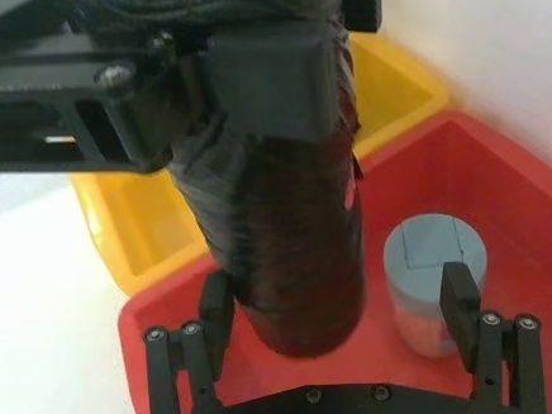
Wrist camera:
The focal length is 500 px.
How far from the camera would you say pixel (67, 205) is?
~0.443 m.
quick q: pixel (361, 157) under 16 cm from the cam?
No.
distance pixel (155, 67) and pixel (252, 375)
~0.257 m.
